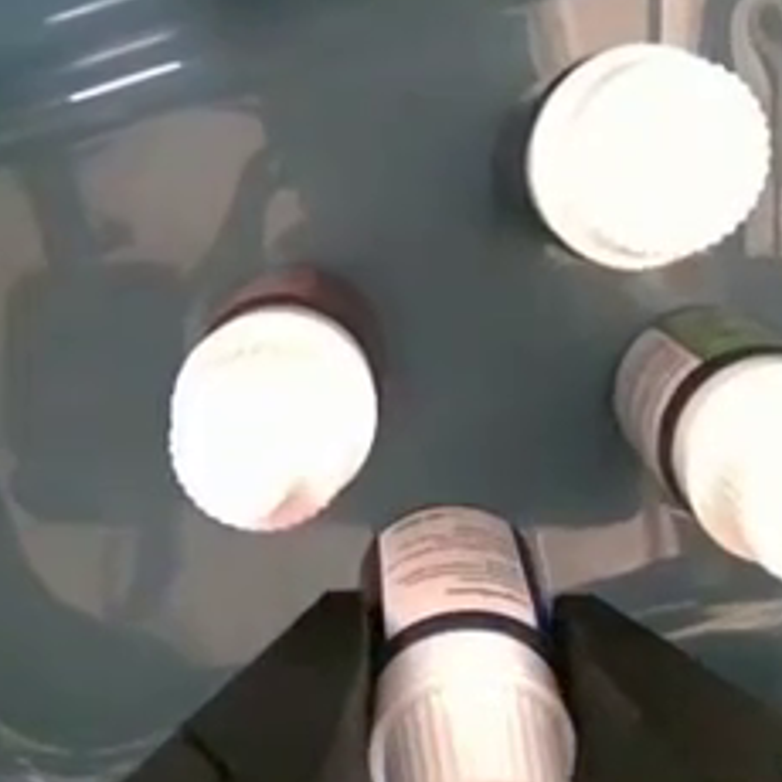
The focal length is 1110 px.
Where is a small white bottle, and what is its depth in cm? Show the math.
Location: (277, 382)
Endpoints: (171, 399), (375, 399)
Size in pixels = 375 − 171 = 204 px
True size ≈ 1.7 cm
Depth = focal length × true size / size in pixels = 1110 × 1.7 / 204 = 9.2 cm
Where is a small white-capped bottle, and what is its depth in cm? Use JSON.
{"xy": [759, 433], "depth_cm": 8.9}
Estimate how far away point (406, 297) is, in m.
0.124
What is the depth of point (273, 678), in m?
0.084
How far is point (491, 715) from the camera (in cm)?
8.6
